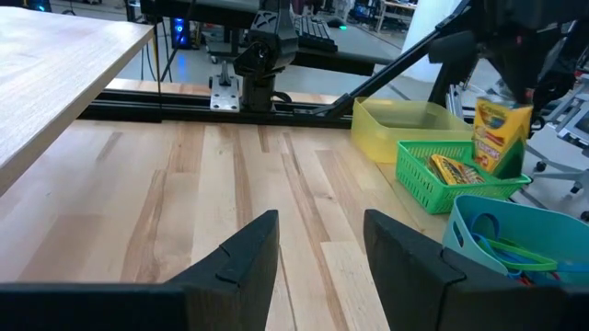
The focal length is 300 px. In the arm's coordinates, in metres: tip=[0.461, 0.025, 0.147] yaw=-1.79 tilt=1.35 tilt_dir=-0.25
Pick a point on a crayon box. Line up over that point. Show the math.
Crayon box: at (502, 127)
Where the gripper would land: below the picture
Error right in the picture ≈ 0.266 m
Error up in the picture ≈ 0.271 m
Picture right, in the arm's axes = (cos(yaw), sin(yaw)) = (cos(-1.79), sin(-1.79)) = (-0.217, -0.976)
Picture up, in the arm's axes = (-sin(yaw), cos(yaw)) = (0.976, -0.217)
Move = error right × picture right + error up × picture up = 0.266 × (-0.217, -0.976) + 0.271 × (0.976, -0.217) = (0.207, -0.318) m
New position = tip + move = (0.461, 0.025) + (0.207, -0.318) = (0.668, -0.293) m
Distance to move = √(0.207² + (-0.318)²) = 0.379 m
Lined up to begin with (within 0.02 m)? 0.379 ≥ 0.02, so no
